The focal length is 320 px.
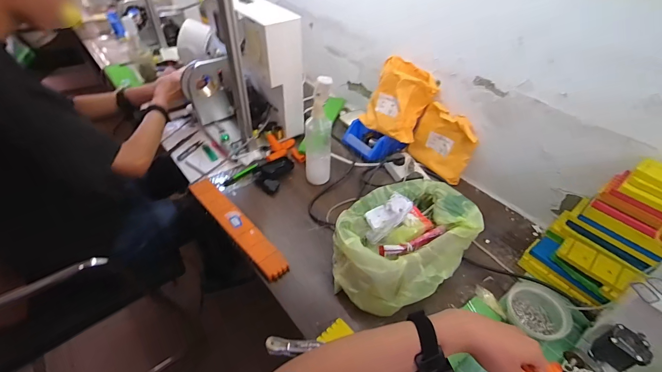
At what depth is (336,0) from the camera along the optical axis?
1.168 metres

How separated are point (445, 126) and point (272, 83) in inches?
17.55

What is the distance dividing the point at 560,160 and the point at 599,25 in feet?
0.810

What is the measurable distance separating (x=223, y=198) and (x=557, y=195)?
743 mm

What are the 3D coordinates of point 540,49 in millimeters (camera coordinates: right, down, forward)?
(482, -314, 737)

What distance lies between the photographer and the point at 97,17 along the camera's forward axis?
1732 mm

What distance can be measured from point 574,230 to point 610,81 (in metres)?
0.287

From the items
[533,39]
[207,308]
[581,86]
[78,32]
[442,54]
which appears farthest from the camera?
[78,32]

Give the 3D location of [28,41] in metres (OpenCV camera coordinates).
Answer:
(-1.757, -0.839, 1.864)

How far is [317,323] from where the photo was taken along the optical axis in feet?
1.867

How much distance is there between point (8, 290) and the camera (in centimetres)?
72.1

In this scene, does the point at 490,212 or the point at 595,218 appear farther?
the point at 490,212

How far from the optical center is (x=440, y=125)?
805 millimetres

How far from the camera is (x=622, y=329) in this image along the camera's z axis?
1.517 ft

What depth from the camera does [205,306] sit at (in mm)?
1141

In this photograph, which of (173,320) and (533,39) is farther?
(173,320)

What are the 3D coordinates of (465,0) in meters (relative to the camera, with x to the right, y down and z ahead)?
(0.372, -0.512, 0.885)

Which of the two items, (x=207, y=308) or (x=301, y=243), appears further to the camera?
(x=207, y=308)

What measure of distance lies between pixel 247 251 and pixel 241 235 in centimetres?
4.5

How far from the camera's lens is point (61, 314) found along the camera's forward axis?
0.733 metres

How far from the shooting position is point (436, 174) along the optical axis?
0.831 meters

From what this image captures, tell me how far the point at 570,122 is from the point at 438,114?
0.277 m

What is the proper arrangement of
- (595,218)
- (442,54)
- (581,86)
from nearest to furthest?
(595,218) < (581,86) < (442,54)
